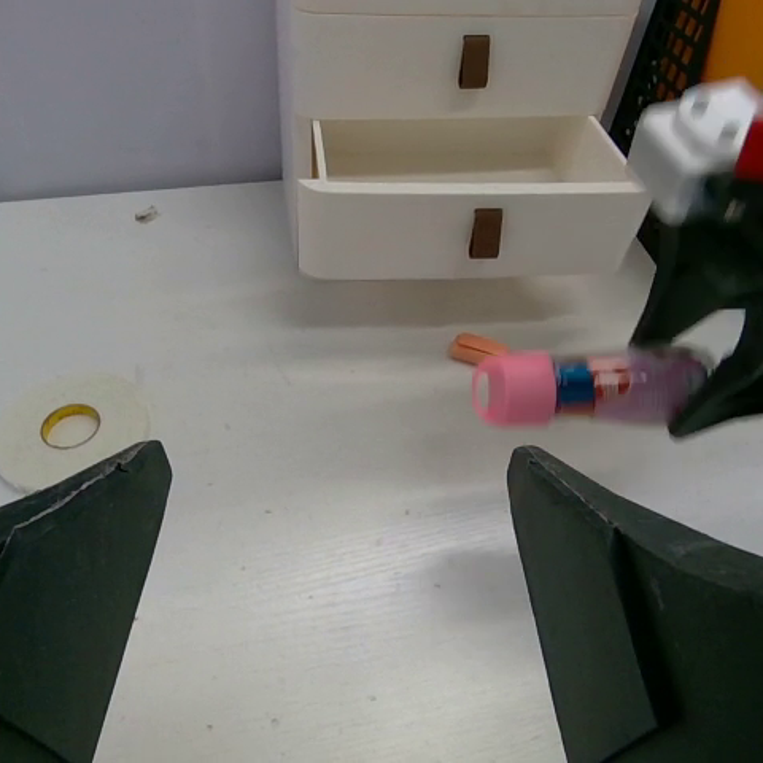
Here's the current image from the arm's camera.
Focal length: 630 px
If the pink cap seen at <520, 396> and the white tape roll traded places in a tray, with the pink cap seen at <520, 396> moving to where the white tape roll is, which way in the image would the pink cap seen at <520, 396> move, right or left?
A. left B. right
=> A.
If a laser pointer's dot moved from the pink cap seen at <520, 396> to the white tape roll on a screen displaying this picture, would it travel left or right?
A. right B. left
=> B.
